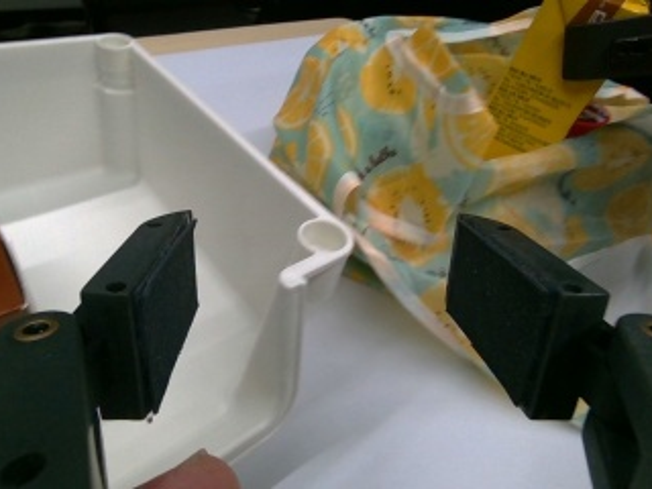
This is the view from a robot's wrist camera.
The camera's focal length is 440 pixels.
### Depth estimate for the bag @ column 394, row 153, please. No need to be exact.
0.21 meters

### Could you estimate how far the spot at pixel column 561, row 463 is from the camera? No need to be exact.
0.20 meters

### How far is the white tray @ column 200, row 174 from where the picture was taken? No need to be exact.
0.21 meters

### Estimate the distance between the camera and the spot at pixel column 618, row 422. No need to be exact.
0.07 meters

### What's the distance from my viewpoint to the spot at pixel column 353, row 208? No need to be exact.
0.20 meters

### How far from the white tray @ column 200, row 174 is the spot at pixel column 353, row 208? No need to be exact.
0.08 meters

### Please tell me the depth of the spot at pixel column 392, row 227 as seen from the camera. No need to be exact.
0.21 meters

